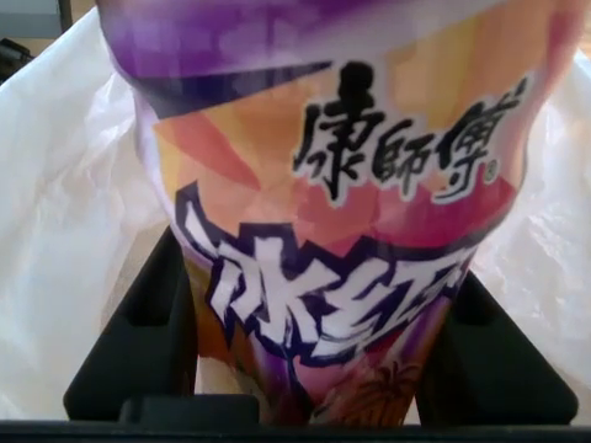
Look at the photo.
Question: The surface at (57, 224) is how far from the camera, in cm? Round it.
Answer: 12 centimetres

Question: The surface at (64, 46) is how far from the camera, in cm? Round it.
Answer: 12 centimetres

Question: The surface at (56, 170) is how far from the camera, in cm? Round it.
Answer: 12 centimetres

Question: The surface at (129, 211) is how far from the camera, in cm? Round it.
Answer: 15 centimetres

Question: The bag at pixel (10, 246) is how far from the camera, in cm? Round it.
Answer: 10 centimetres

